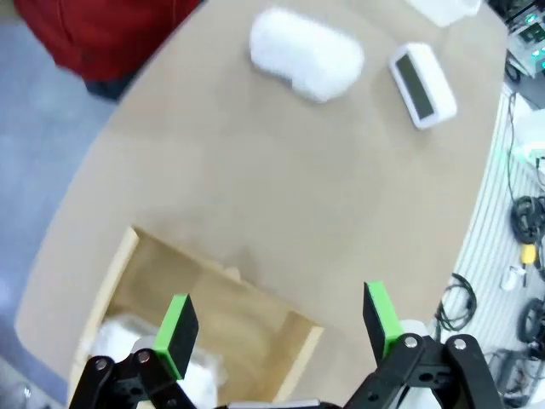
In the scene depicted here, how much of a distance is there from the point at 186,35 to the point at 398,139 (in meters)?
0.378

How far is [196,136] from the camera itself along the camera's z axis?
41.1cm

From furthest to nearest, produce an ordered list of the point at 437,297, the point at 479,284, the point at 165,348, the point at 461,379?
1. the point at 479,284
2. the point at 437,297
3. the point at 165,348
4. the point at 461,379

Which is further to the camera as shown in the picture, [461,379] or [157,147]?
[157,147]

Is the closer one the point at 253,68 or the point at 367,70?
the point at 253,68

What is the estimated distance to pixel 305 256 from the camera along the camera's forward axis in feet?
1.409

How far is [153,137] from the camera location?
39.9 centimetres

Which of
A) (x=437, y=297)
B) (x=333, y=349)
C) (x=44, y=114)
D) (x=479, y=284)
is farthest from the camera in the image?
(x=44, y=114)

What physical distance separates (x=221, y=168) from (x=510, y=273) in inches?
30.19

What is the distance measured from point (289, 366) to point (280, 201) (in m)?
0.219

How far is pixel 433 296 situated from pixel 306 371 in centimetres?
24.8

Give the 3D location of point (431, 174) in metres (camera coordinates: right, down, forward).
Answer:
(0.269, -0.061, 0.483)

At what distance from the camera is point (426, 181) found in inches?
18.87

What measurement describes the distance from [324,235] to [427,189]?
0.205 m

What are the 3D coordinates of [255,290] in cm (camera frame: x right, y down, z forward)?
(-2.7, 11.1, 41.2)

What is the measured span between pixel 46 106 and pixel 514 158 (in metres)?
1.945

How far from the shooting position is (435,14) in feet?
1.603

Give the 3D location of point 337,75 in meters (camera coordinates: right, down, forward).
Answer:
(0.083, -0.176, 0.375)

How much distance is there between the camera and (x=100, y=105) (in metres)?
1.249

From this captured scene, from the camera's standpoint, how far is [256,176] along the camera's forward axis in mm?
424

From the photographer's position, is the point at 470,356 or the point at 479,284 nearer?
the point at 470,356

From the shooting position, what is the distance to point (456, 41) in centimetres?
52.8

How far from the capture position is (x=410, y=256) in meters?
0.463
